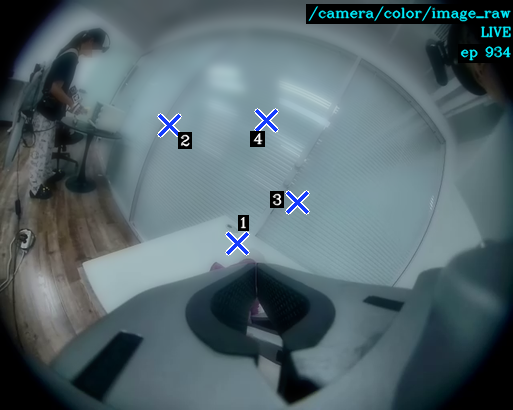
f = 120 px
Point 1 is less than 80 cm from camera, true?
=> yes
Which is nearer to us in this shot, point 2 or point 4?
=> point 4
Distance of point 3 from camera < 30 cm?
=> no
